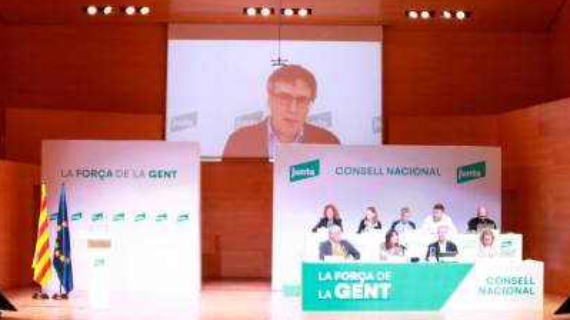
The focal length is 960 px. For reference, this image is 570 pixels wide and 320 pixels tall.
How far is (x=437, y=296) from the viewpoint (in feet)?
33.0

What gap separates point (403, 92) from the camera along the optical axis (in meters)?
16.1

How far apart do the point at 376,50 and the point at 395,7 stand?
2.57 feet

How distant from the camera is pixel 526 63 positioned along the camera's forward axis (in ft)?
53.0

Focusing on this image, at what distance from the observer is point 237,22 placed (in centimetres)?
1563

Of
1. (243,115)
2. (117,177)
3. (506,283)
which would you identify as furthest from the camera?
(243,115)

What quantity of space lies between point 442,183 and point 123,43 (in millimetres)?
6017

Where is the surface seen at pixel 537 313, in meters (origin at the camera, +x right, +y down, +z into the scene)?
(2.67, 1.62, 10.09)

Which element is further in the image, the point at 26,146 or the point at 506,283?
the point at 26,146

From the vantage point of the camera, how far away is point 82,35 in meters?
16.1

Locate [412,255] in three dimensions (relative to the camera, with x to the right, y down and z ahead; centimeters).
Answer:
(150, 112, 1131)

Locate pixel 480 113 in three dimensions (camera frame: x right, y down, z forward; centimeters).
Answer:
(330, -78, 1616)

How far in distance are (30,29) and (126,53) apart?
1.67 metres

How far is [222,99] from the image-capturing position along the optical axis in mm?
15363

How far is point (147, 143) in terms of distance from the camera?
42.7ft

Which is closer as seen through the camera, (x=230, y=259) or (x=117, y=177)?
(x=117, y=177)

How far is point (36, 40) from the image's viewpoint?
16.1 metres

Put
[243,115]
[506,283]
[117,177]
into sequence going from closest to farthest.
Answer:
1. [506,283]
2. [117,177]
3. [243,115]

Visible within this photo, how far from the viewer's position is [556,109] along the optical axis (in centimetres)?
1295

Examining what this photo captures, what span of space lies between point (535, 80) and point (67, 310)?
9.11 metres

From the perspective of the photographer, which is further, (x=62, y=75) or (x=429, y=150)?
(x=62, y=75)

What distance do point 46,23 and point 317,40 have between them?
4.55m

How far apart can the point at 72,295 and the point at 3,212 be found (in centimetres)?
169
